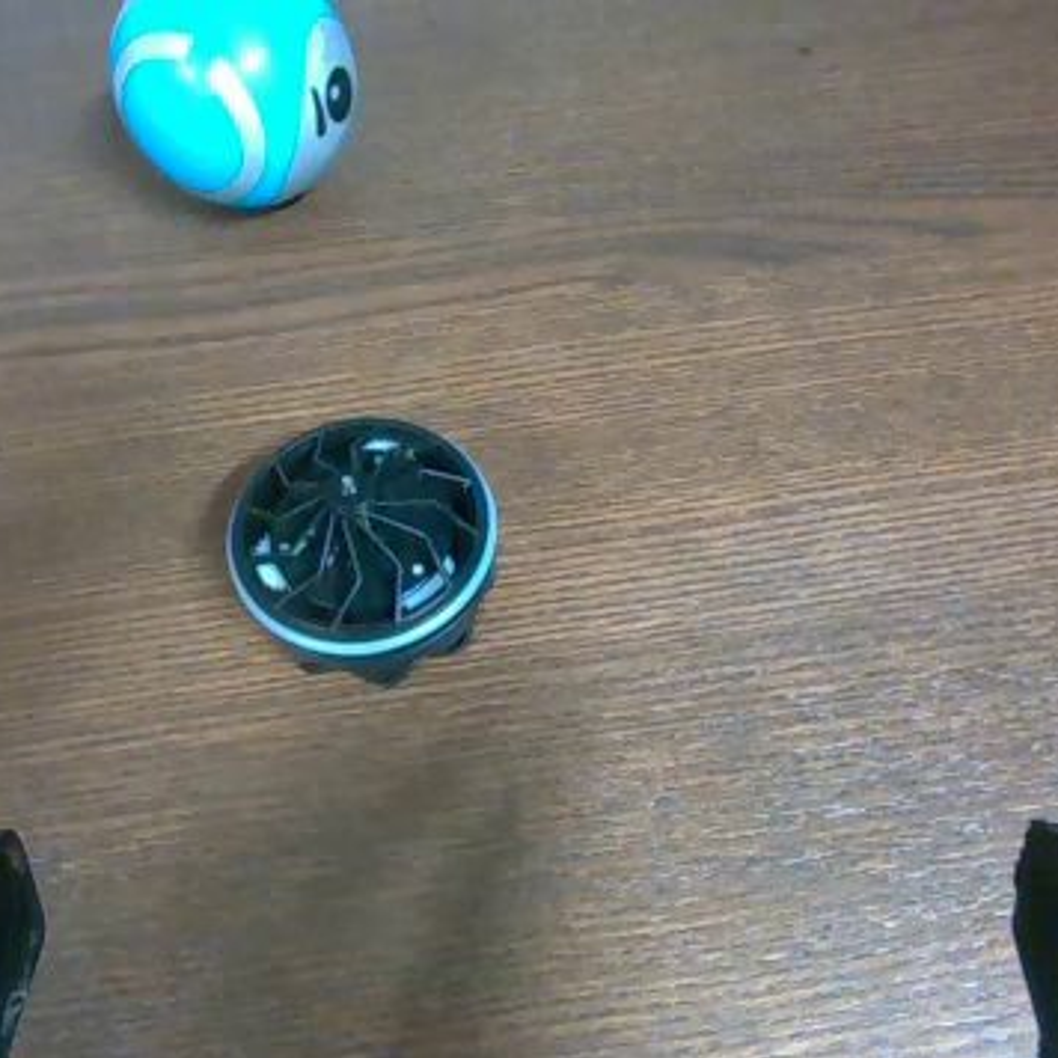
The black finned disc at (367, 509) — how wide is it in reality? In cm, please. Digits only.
5.2
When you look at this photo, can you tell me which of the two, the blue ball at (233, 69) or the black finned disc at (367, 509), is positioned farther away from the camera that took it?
blue ball
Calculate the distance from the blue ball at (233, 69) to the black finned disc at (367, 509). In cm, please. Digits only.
11.1
